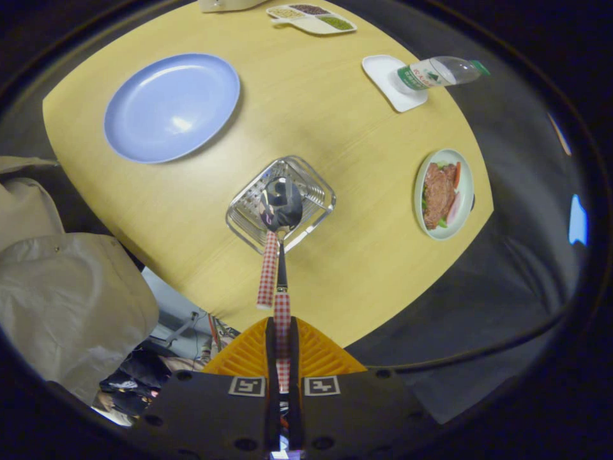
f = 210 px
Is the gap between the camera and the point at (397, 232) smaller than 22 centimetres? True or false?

false

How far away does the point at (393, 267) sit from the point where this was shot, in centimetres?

40.0 centimetres

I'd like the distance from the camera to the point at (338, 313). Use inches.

16.1 inches

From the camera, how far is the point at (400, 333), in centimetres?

63.2 centimetres

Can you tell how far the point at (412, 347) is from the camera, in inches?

21.7 inches

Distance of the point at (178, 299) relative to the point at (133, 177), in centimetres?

137.7 centimetres

